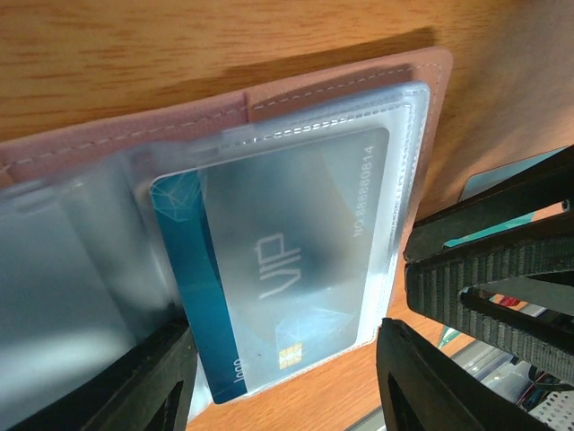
measured depth of pixel column 52, row 50: 54 mm
pixel column 422, row 170 distance from viewpoint: 120 mm
depth of pixel column 197, row 272: 80 mm
pixel column 116, row 105/pixel column 495, row 30 closer to camera: Pixel column 116, row 105
sensor-to-pixel column 221, row 48 distance: 66 mm
pixel column 483, row 257 depth from viewpoint: 92 mm
